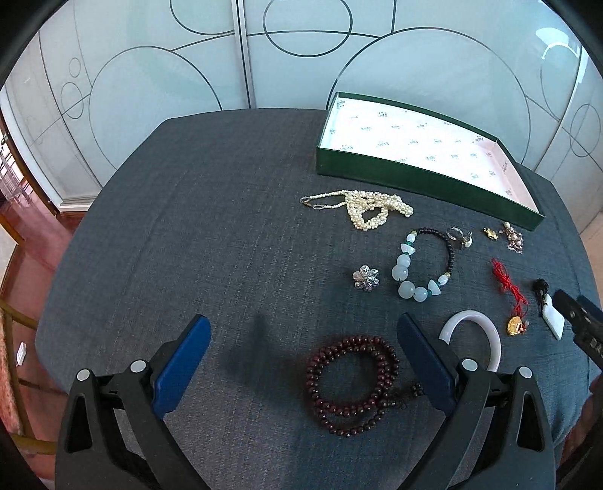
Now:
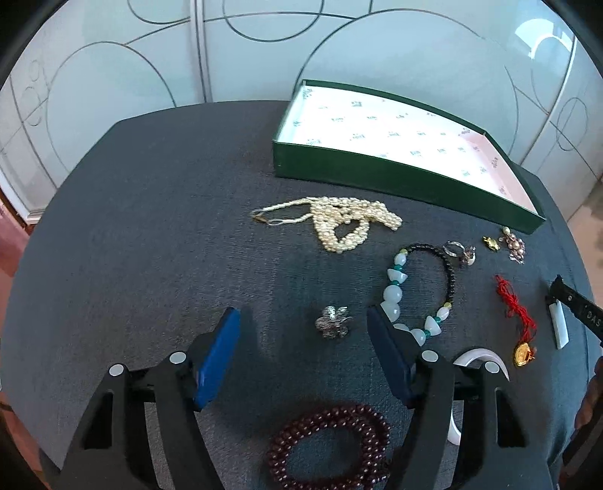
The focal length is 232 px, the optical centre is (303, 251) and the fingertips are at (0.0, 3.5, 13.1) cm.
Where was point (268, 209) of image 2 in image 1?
[313, 197]
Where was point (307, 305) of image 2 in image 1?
[341, 265]
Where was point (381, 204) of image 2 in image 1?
[398, 197]
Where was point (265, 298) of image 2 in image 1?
[311, 258]
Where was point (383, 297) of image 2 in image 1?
[396, 262]
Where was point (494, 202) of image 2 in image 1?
[497, 201]
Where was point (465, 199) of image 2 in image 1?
[471, 198]
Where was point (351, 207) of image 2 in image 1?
[375, 199]
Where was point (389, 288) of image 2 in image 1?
[401, 257]
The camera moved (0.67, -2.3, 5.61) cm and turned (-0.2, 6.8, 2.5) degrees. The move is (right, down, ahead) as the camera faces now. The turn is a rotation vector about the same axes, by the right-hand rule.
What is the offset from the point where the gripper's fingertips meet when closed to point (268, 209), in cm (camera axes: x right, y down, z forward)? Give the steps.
Same point in image 1: (313, 197)
Lens distortion: small
Corrected for the turn = (313, 197) rotated by (0.2, -6.8, -2.5) degrees = (283, 196)
Disparity in x = 283 - 268 = 15 px
Pixels from centre = 283 - 303 = -20 px
Depth = (focal length * move right - pixels from centre * move ahead) / disparity = (232 * 0.67 - (-20) * 5.61) / 15 = (155.44 - (-112.2)) / 15 = 267.64 / 15 = 17.8 cm
Right of the camera = (x - centre x) * depth / focal length = (268 - 303) * 17.8 / 232 = -2.7 cm
Down from the camera = (y - centre y) * depth / focal length = (209 - 251) * 17.8 / 232 = -3.2 cm
From the fingertips = (right, down, depth) - fingertips = (-2.7, -3.2, 17.8) - (0.0, 3.5, 13.1) = (-2.7, -6.7, 4.7) cm
Between the fingers? no
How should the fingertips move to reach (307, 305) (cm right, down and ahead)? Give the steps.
Same point in image 1: (341, 265)
Lens distortion: small
Corrected for the turn = (341, 265) rotated by (0.2, -6.8, -2.5) degrees = (314, 263)
Disparity in y = 263 - 305 = -42 px
Pixels from centre = 263 - 251 = 12 px
Depth = (focal length * move down - pixels from centre * move ahead) / disparity = (232 * (-2.3) - 12 * 5.61) / (-42) = (-533.6 - 67.32) / (-42) = -600.92 / (-42) = 14.3 cm
Right of the camera = (x - centre x) * depth / focal length = (307 - 303) * 14.3 / 232 = 0.2 cm
Down from the camera = (y - centre y) * depth / focal length = (305 - 251) * 14.3 / 232 = 3.3 cm
From the fingertips = (right, down, depth) - fingertips = (0.2, 3.3, 14.3) - (0.0, 3.5, 13.1) = (0.2, -0.2, 1.2) cm
Between the fingers? maybe
